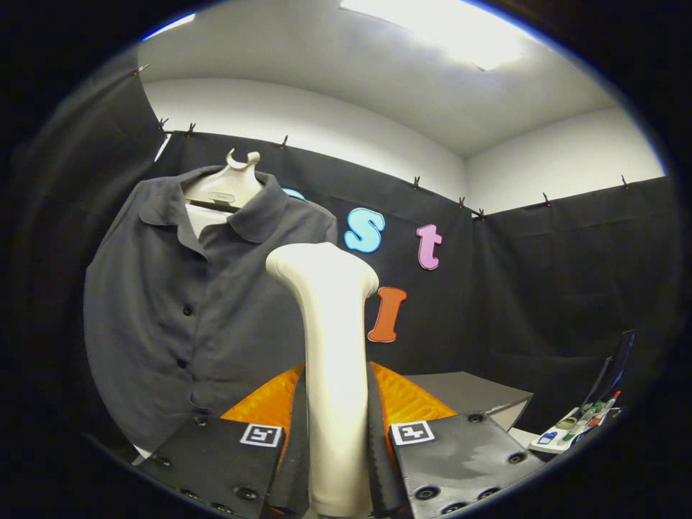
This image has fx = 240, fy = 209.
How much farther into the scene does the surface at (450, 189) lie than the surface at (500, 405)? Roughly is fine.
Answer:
About 83 inches
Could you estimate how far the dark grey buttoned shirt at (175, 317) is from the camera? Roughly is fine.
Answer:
About 11 inches
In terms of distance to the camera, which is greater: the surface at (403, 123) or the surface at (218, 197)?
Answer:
The surface at (403, 123)
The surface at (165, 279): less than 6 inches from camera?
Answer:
No
